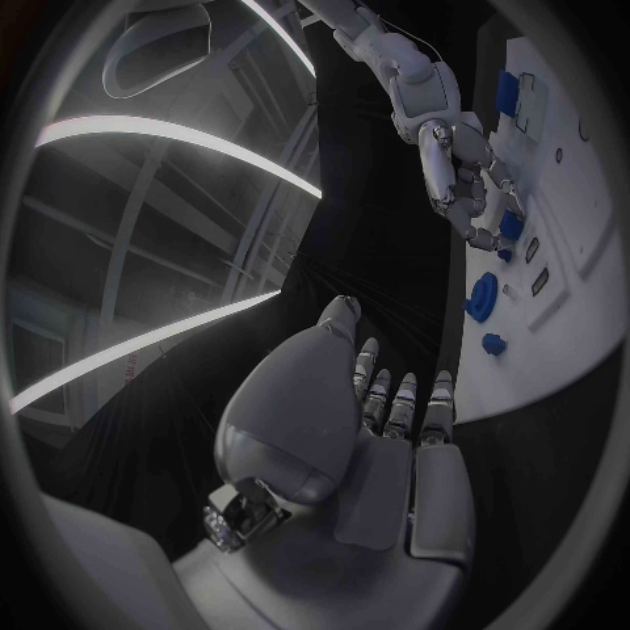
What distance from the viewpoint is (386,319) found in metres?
0.958

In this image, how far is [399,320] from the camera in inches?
37.09

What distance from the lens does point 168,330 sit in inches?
44.08

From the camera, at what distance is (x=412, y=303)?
0.985m
